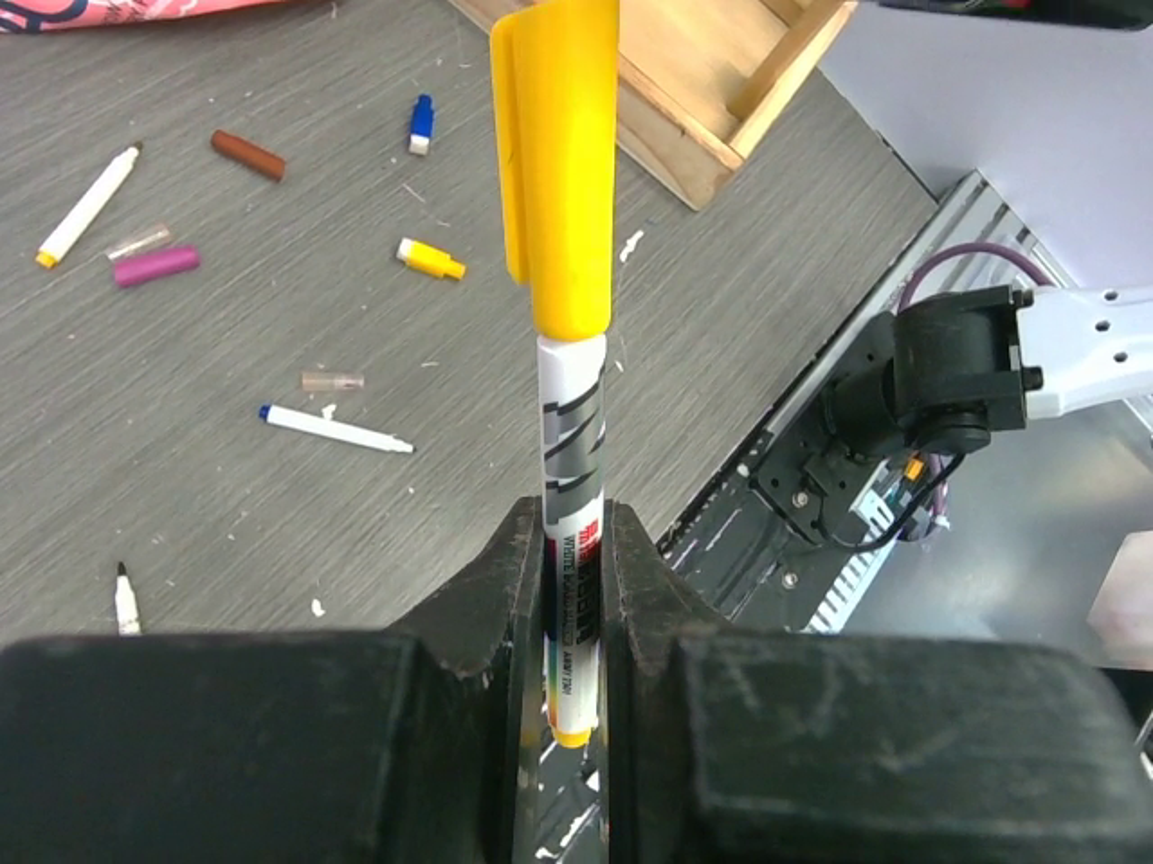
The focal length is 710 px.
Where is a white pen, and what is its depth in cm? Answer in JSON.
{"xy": [101, 189], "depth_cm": 37.5}
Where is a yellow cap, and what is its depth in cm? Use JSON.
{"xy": [553, 49], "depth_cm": 7.5}
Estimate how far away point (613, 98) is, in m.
0.082
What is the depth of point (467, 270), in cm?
44.5
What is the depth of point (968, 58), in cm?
59.2
